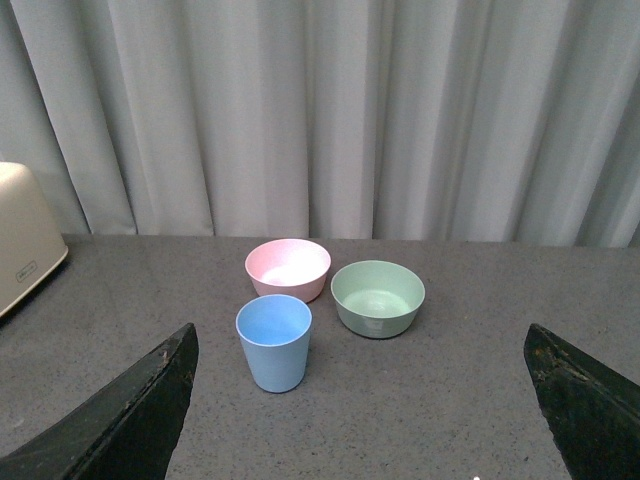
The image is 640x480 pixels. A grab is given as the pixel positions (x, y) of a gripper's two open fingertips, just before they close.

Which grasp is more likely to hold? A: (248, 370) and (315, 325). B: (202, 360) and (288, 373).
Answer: A

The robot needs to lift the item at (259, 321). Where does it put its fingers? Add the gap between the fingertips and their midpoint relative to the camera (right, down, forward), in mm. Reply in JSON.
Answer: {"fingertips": [[231, 344], [318, 335]], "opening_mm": 90, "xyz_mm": [-47, 99, 414]}

